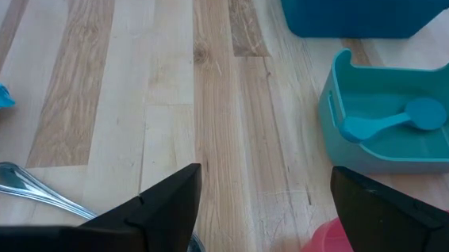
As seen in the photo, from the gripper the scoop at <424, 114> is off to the right.
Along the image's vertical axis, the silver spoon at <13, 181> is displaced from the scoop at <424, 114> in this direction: down.
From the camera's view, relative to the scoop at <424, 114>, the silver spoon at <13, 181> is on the left.
